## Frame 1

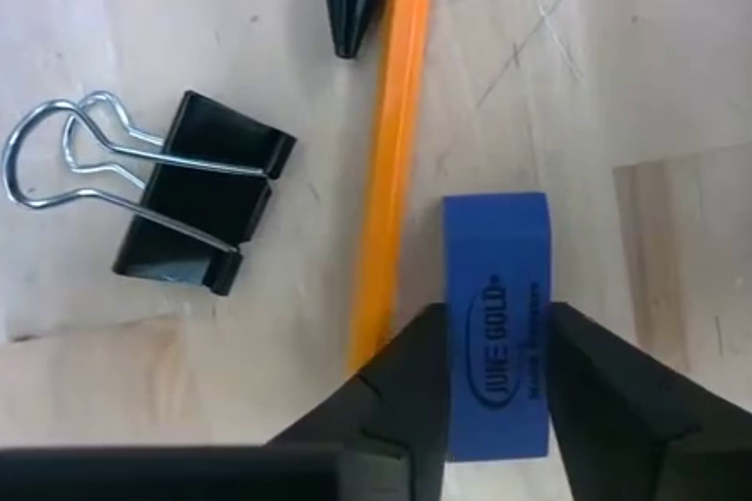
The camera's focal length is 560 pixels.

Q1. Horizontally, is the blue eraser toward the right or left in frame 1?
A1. right

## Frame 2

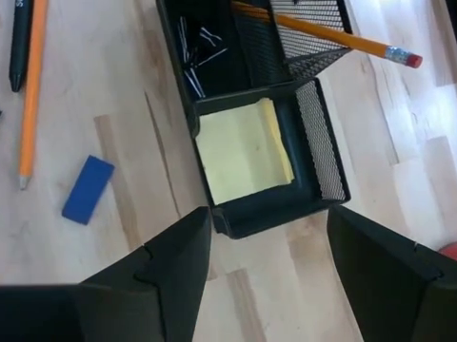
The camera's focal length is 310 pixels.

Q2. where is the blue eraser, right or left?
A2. left

